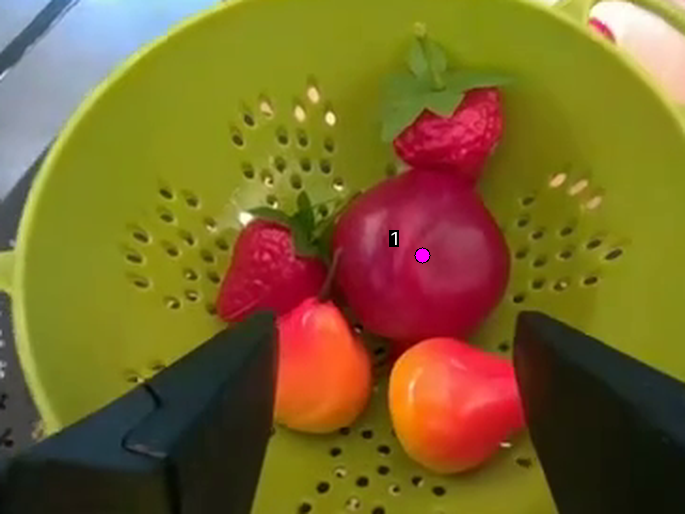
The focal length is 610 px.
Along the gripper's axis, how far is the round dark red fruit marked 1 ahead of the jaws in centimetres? 4.1 centimeters forward.
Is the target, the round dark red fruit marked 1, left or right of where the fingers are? That's right.
